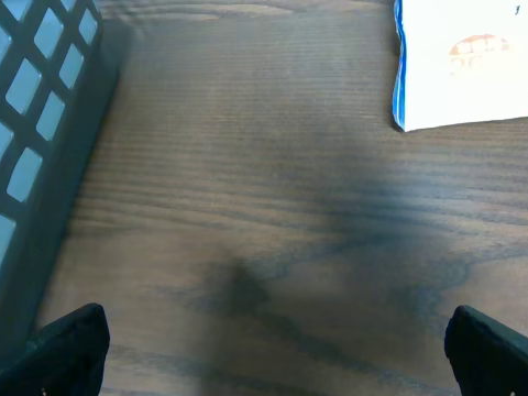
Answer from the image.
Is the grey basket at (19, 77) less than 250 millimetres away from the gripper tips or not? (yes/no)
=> yes
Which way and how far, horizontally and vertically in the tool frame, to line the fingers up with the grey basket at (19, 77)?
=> left 116 millimetres; up 51 millimetres
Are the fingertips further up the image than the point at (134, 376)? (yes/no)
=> yes
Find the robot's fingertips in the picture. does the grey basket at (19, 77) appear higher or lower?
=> higher
